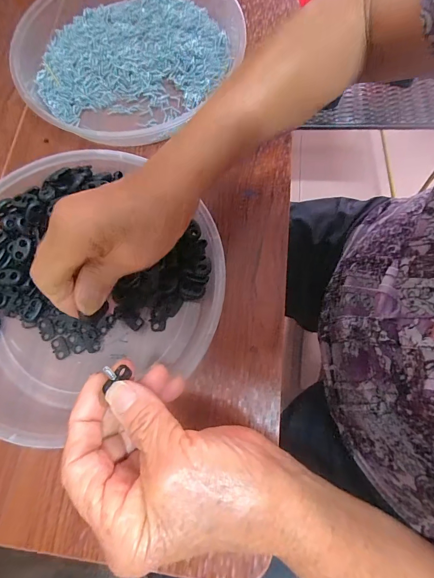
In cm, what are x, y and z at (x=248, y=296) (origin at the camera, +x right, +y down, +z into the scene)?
(2.8, 0.4, 29.4)

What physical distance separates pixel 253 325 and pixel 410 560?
0.17 m

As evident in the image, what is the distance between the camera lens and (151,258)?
0.642ft

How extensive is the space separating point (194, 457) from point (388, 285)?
20.1 cm

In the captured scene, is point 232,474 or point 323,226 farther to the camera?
point 323,226

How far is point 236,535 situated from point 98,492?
6.4cm

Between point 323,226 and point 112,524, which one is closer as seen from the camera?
point 112,524

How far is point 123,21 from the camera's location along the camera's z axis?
0.36 metres

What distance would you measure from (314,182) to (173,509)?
89.3cm

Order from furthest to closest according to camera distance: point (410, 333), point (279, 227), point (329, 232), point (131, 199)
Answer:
point (329, 232) > point (279, 227) > point (410, 333) > point (131, 199)

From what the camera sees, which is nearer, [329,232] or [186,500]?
[186,500]

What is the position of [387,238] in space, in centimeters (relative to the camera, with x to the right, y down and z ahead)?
(16.2, -5.1, 31.1)

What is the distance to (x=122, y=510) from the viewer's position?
0.15m

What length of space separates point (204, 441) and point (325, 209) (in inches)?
13.30

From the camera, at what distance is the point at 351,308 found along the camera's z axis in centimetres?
31.3

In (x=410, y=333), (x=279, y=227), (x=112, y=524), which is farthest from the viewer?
(x=279, y=227)

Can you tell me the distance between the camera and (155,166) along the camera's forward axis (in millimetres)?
198

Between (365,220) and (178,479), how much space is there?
1.165 feet

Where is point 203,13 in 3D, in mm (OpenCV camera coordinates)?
(-16, -325, 351)

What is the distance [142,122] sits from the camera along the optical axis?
0.33 meters

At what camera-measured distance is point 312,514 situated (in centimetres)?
16.8

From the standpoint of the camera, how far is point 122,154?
273 millimetres

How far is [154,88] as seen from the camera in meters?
0.33
